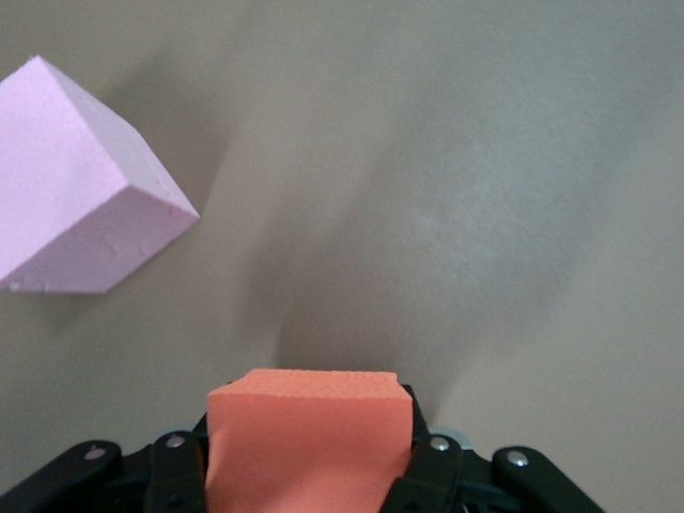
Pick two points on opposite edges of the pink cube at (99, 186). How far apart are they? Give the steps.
True size ≈ 8.6 cm
Endpoints: (99, 100), (99, 292)
Size in the image = 292 − 100 = 192 px
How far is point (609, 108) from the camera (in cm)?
19.2
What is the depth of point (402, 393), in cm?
12.5
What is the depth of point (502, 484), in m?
0.103
